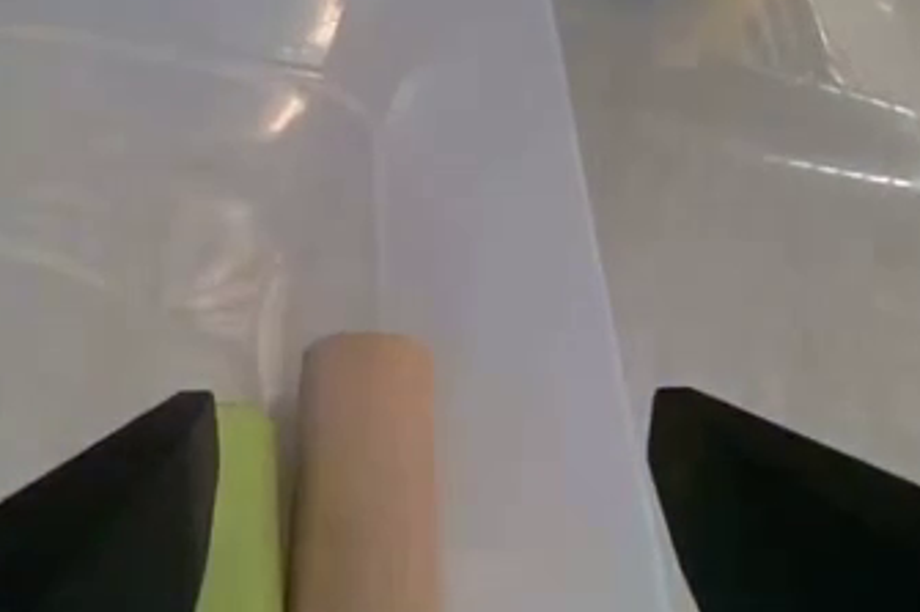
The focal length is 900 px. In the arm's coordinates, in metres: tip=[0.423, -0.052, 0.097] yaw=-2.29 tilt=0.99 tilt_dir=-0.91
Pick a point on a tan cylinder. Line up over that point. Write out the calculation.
Tan cylinder: pixel (369, 489)
Going straight down, the gripper lands at: (296, 600)
Error right in the picture: about 0.012 m
Error up in the picture: about 0.021 m
Picture right, in the arm's axes = (cos(yaw), sin(yaw)) = (cos(-2.29), sin(-2.29)) = (-0.659, -0.752)
Picture up, in the arm's axes = (-sin(yaw), cos(yaw)) = (0.752, -0.659)
Move = error right * picture right + error up * picture up = 0.012 * (-0.659, -0.752) + 0.021 * (0.752, -0.659) = (0.008, -0.023) m
New position = tip + move = (0.423, -0.052) + (0.008, -0.023) = (0.431, -0.075) m
Length of the move = sqrt(0.008^2 + (-0.023)^2) = 0.024 m
Lined up before the move (within 0.02 m)? 0.024 >= 0.02, so no
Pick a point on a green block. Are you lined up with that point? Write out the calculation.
Green block: pixel (232, 599)
Going straight down, the gripper lands at: (296, 600)
Error right in the picture: about -0.013 m
Error up in the picture: about -0.002 m
Picture right, in the arm's axes = (cos(yaw), sin(yaw)) = (cos(-2.29), sin(-2.29)) = (-0.659, -0.752)
Picture up, in the arm's axes = (-sin(yaw), cos(yaw)) = (0.752, -0.659)
Move = error right * picture right + error up * picture up = -0.013 * (-0.659, -0.752) + (-0.002) * (0.752, -0.659) = (0.007, 0.011) m
New position = tip + move = (0.423, -0.052) + (0.007, 0.011) = (0.430, -0.041) m
Length of the move = sqrt(0.007^2 + 0.011^2) = 0.013 m
Lined up (within 0.02 m)? 0.013 < 0.02, so yes
